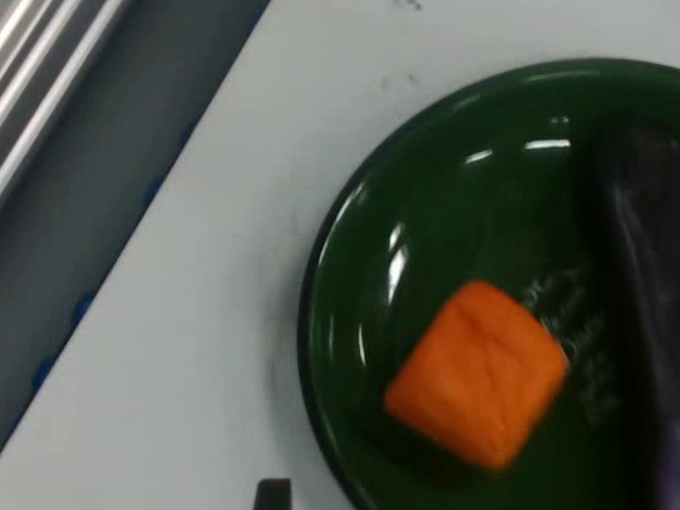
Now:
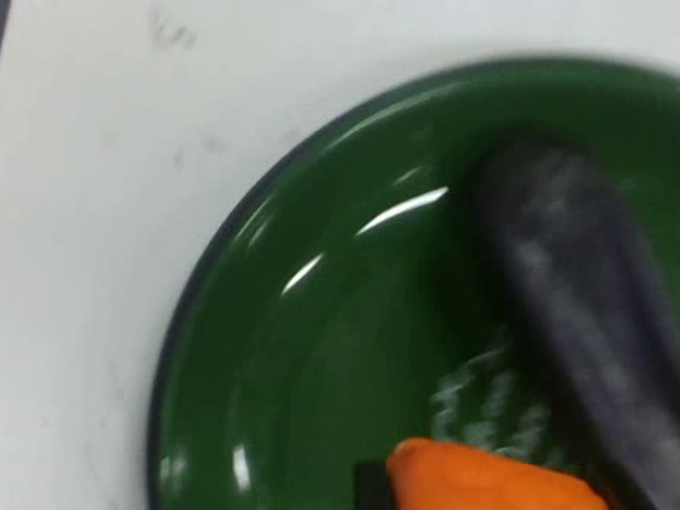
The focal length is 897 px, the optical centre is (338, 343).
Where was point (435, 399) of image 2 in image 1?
[527, 291]
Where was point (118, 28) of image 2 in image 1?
out of view
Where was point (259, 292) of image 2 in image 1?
[416, 177]
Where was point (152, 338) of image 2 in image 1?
[327, 198]
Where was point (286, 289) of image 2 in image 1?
[435, 183]
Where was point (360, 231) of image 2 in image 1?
[500, 158]
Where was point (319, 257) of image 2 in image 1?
[464, 168]
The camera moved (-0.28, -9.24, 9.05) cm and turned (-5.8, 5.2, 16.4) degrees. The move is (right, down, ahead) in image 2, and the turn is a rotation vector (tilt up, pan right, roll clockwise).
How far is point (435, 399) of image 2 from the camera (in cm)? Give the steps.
In image 1: (527, 291)
Lens distortion: small
Corrected for the turn = (527, 291) rotated by (5.8, -5.2, -16.4) degrees = (411, 162)
Shift in y = 162 − 399 = -237 px
Pixels from centre = 162 − 343 = -181 px
Depth = (focal length × move down − pixels from centre × move ahead) ÷ shift = (897 × (-9.24) − (-181) × 9.05) ÷ (-237) = (-8288.28 − (-1638.05)) ÷ (-237) = -6650.23 ÷ (-237) = 28.1 cm
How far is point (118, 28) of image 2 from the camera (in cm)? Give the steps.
In image 1: out of view, so can't triangulate
Depth ≈ 30.6 cm
